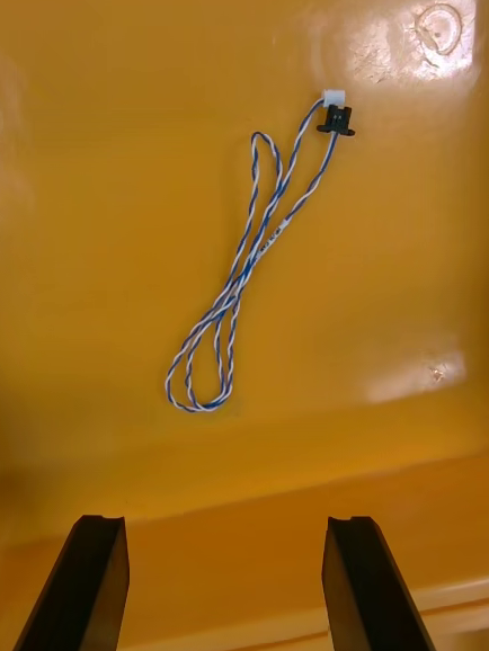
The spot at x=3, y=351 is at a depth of 0.202 m.
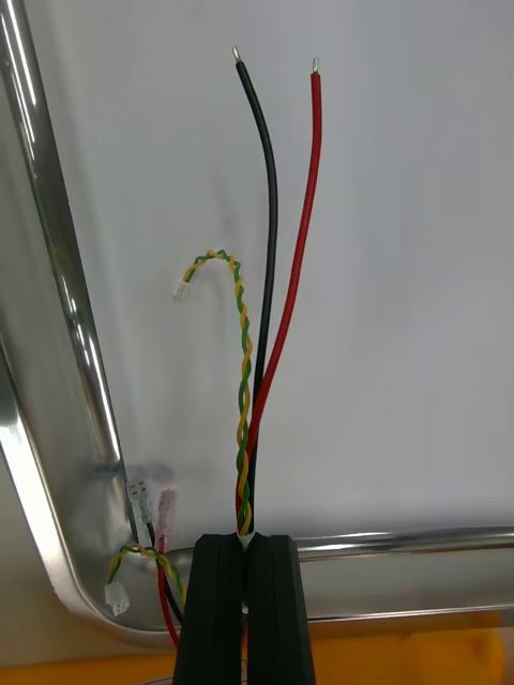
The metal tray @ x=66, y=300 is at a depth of 0.140 m.
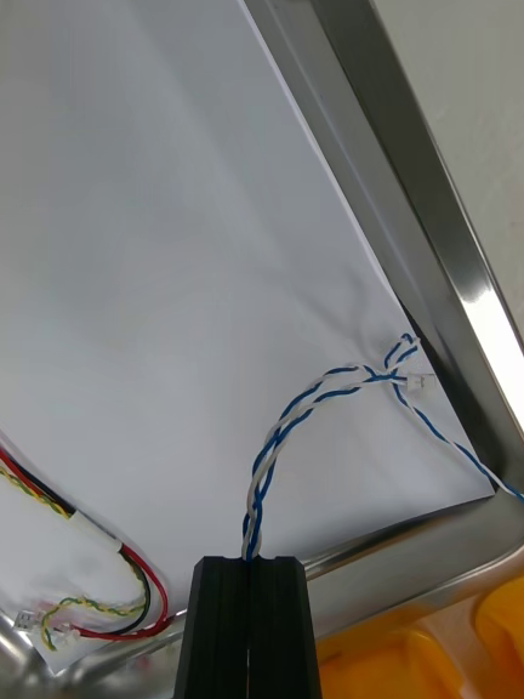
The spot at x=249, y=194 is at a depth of 0.144 m.
